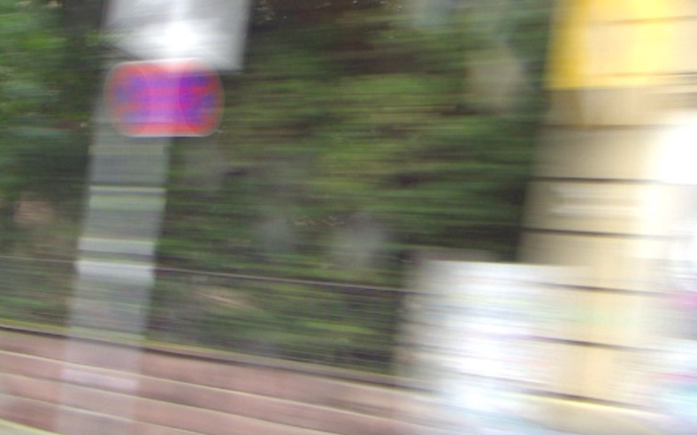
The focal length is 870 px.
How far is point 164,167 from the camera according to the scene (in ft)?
23.7

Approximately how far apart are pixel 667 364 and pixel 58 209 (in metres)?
5.02

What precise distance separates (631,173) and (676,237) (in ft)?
1.58

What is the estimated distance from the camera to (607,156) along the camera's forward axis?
568cm

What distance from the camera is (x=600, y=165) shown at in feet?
18.6

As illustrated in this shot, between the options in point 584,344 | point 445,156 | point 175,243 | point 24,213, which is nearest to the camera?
point 584,344

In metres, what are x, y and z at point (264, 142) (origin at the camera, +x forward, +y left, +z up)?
(7.03, 0.68, 0.57)

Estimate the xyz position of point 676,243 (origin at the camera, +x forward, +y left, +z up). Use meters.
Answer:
(5.68, -1.93, -0.18)

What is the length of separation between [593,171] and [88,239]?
13.7ft

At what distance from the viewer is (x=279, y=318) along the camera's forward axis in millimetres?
6746

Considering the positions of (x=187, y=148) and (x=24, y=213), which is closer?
(x=187, y=148)

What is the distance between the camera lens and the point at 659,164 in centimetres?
560

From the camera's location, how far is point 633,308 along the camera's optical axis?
17.9ft

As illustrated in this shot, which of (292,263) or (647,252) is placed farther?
(292,263)

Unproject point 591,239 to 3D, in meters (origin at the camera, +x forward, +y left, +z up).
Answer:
(5.60, -1.42, -0.15)

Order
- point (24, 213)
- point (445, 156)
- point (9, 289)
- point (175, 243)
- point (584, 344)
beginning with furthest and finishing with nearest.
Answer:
point (24, 213) → point (9, 289) → point (175, 243) → point (445, 156) → point (584, 344)

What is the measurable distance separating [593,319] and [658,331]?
42 centimetres

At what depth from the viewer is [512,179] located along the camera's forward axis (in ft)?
21.2

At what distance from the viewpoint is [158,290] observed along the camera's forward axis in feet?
23.6

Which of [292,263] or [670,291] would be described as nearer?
[670,291]

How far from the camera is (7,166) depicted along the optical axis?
859cm

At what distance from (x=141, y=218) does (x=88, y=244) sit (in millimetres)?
555

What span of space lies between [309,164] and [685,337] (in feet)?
9.29
